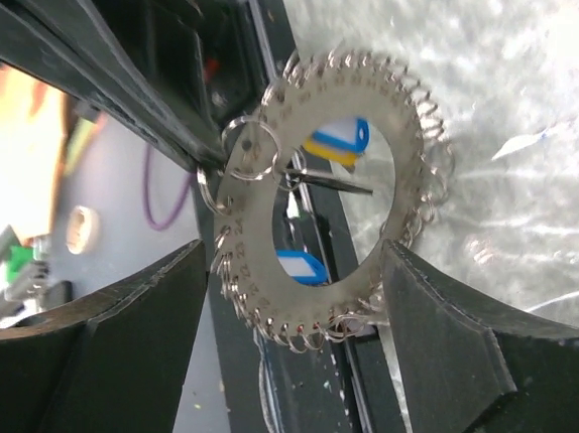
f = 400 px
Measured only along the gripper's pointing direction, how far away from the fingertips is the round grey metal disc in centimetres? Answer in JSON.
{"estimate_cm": 7.4}
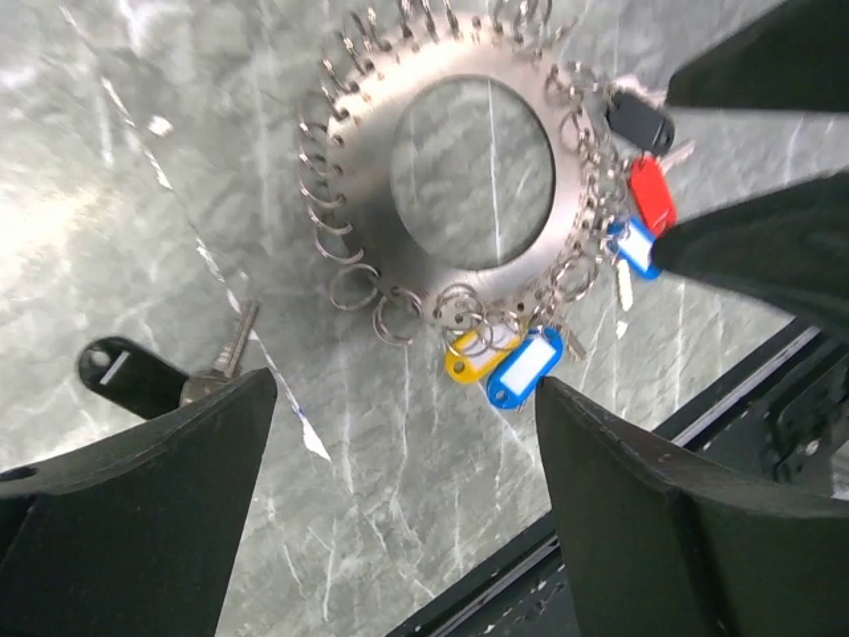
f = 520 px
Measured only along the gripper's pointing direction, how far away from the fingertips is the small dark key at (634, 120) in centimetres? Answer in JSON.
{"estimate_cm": 17.3}
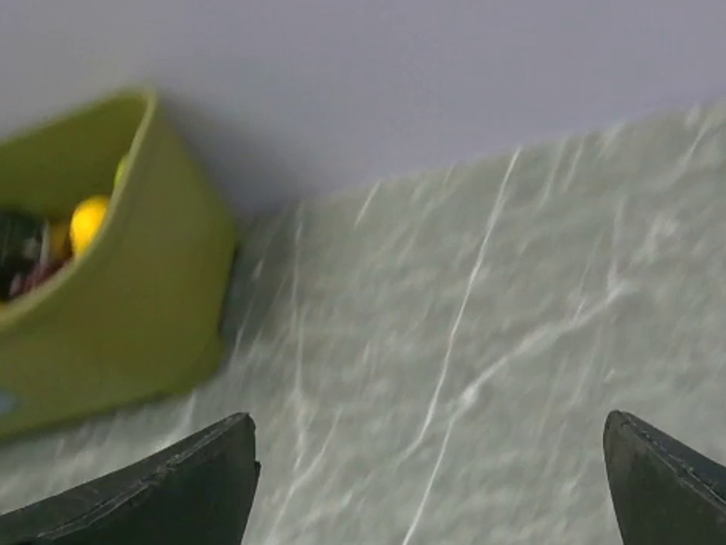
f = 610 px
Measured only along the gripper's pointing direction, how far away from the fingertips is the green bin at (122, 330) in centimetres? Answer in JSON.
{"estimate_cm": 22.7}
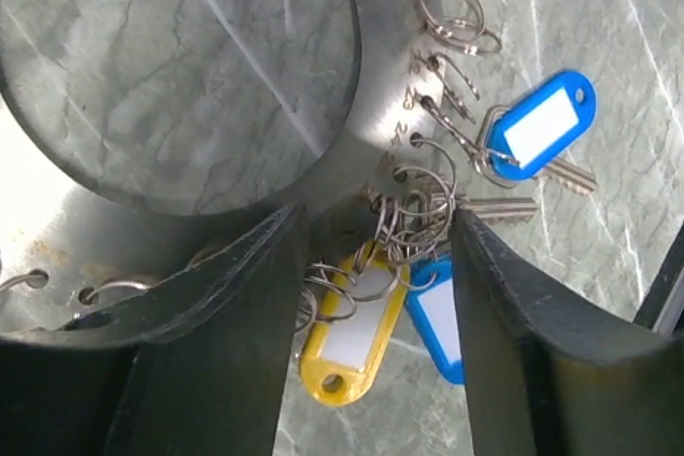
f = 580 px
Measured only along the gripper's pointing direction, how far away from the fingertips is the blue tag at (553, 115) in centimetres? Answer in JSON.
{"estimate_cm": 5.2}
